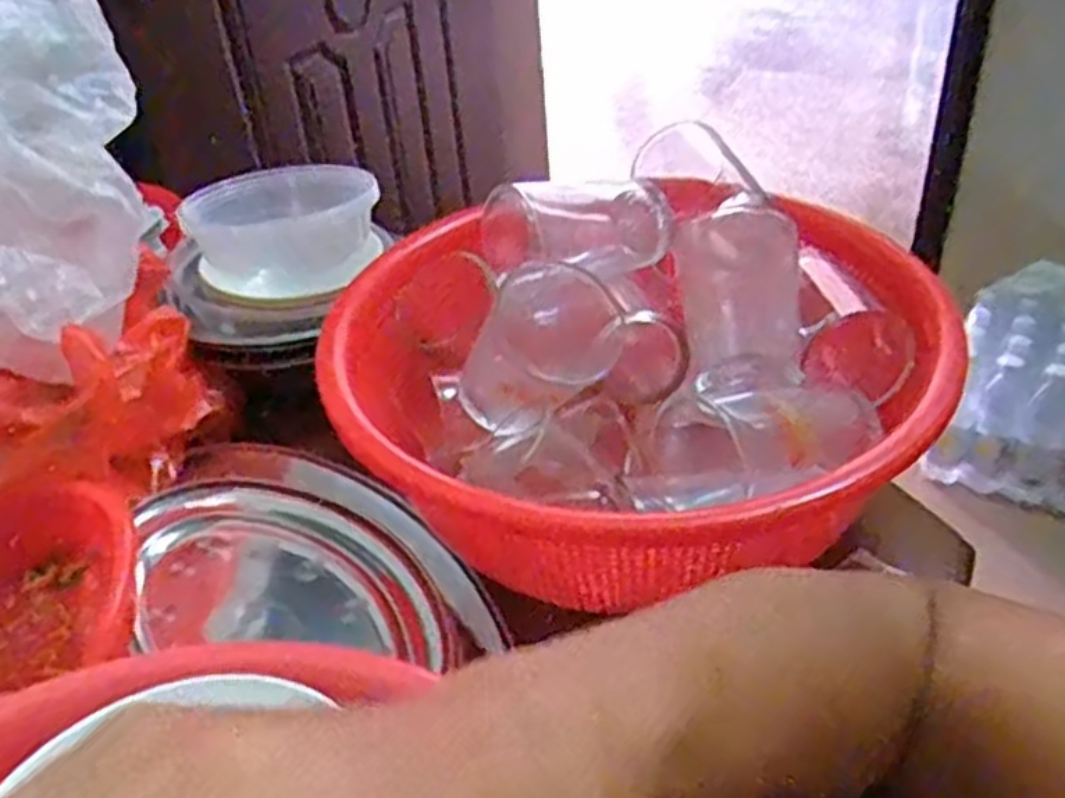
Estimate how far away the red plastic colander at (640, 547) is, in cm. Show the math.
Opposite edges: (322, 407), (967, 375)
True span: about 31.3 cm
Apparent span = sqrt((967 - 322)^2 + (407 - 375)^2) = 646 px
Focal length: about 970 px
Distance from the camera = focal length * true span / apparent span = 970 * 31.3 / 646 = 47.0 cm
